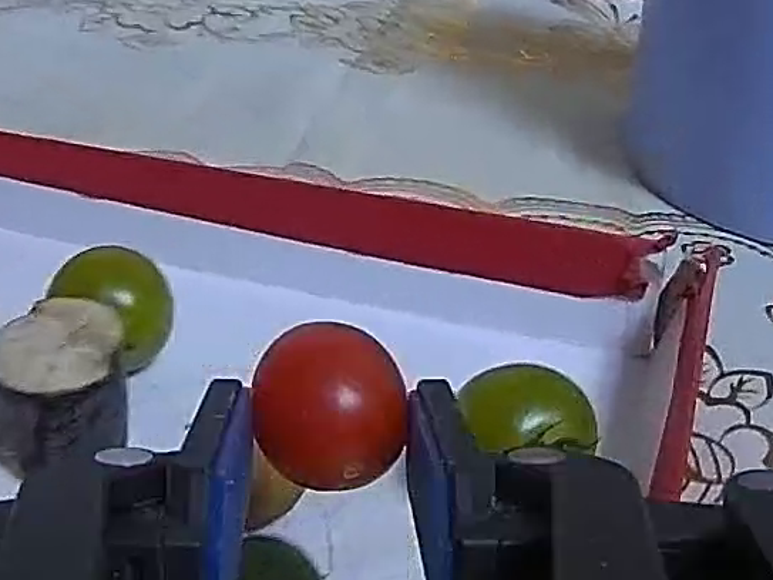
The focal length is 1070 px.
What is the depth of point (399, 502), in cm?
23.8
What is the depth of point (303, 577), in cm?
18.8
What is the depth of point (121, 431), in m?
0.25
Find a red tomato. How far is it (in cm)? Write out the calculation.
Position in the image: (326, 388)
Endpoints: (328, 322), (328, 489)
Apparent size = 489 − 322 = 167 px
Real size ≈ 2.2 cm
Distance from the camera = focal length × real size ÷ apparent size = 1070 × 2.2 ÷ 167 = 14.1 cm
